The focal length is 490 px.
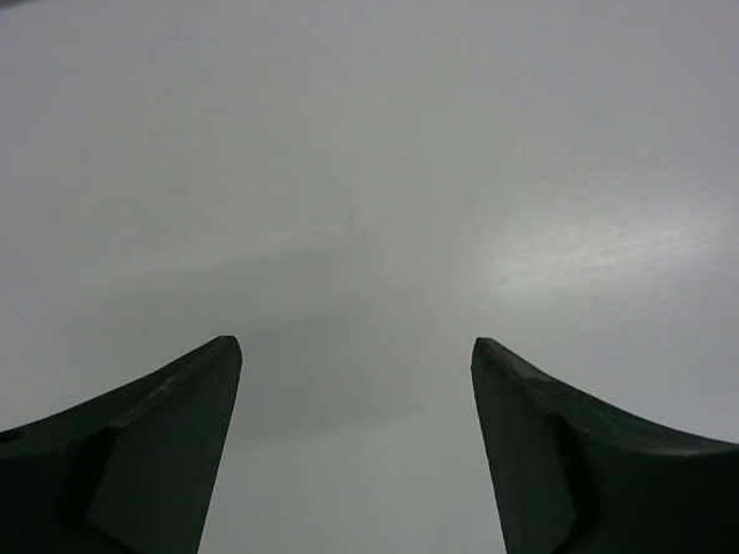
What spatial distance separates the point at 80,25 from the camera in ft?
1.21

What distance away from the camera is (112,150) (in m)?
0.36

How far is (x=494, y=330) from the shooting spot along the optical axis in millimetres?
333

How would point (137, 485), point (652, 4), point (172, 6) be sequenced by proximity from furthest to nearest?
1. point (172, 6)
2. point (652, 4)
3. point (137, 485)

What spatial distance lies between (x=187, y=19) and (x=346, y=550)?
40.2cm

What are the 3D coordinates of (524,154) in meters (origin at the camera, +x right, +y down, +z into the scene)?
(0.105, -0.083, 0.331)

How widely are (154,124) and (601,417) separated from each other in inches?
14.49

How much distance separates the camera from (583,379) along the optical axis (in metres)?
0.33

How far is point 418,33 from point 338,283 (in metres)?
0.18

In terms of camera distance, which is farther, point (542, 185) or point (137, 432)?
point (542, 185)

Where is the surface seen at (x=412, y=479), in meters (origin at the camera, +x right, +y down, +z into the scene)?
(0.030, 0.143, 0.338)

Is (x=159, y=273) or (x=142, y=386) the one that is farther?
(x=159, y=273)

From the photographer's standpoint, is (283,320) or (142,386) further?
(283,320)

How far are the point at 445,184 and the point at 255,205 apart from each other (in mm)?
135

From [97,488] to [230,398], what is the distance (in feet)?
0.23

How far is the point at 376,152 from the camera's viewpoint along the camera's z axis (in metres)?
0.34

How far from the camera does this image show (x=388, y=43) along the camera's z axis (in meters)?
0.34

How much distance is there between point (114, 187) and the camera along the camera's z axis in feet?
1.20

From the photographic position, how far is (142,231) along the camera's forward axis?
1.187 feet

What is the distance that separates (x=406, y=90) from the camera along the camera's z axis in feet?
1.11

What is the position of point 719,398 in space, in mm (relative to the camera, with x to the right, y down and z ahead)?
(232, 81, 316)

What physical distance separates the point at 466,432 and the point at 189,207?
25.5 cm

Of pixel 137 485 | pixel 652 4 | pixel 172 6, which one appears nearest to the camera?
pixel 137 485
